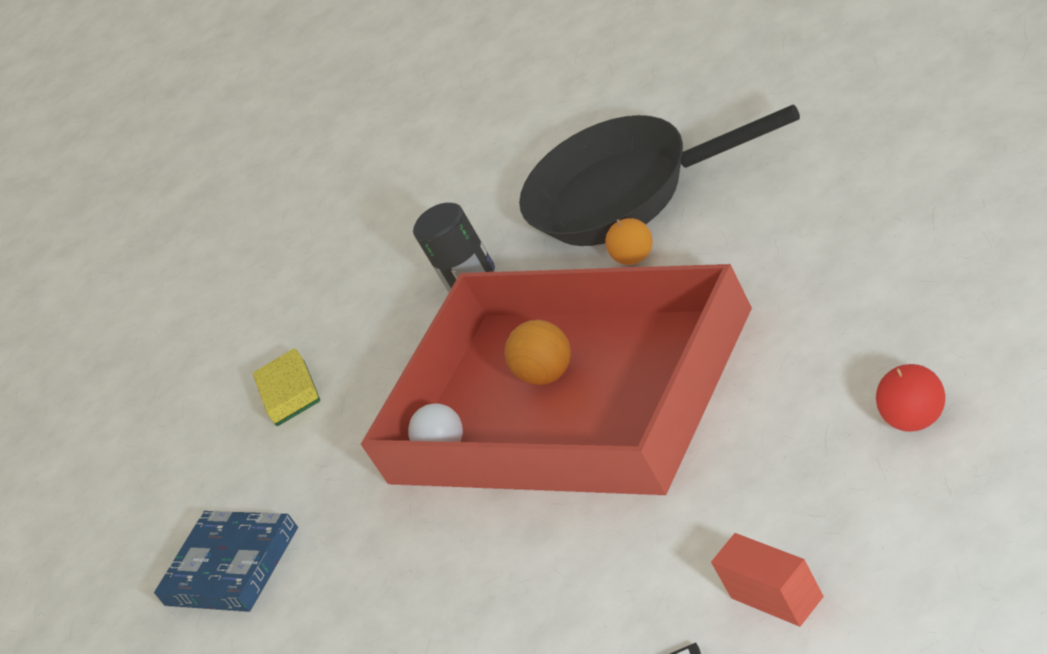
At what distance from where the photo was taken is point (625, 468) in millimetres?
2289

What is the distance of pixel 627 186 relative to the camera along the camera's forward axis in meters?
2.762

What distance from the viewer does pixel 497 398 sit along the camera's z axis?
2.548 meters

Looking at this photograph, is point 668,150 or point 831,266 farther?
point 668,150

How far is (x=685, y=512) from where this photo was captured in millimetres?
2261

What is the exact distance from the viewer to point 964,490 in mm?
2111

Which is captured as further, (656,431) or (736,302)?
(736,302)

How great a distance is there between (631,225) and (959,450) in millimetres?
615

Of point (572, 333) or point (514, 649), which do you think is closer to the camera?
point (514, 649)

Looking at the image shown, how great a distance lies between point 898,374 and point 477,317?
0.679 metres

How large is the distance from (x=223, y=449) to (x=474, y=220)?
0.481 m

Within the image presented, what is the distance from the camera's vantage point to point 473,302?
8.737 ft

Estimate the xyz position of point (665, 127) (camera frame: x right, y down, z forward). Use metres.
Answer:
(0.193, -0.271, 2.764)

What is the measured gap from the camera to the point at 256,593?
2.465 m

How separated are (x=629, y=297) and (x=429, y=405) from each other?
285 millimetres

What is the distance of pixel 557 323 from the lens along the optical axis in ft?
8.558

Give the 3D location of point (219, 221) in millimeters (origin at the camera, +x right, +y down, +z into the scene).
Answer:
(-475, -166, 3173)
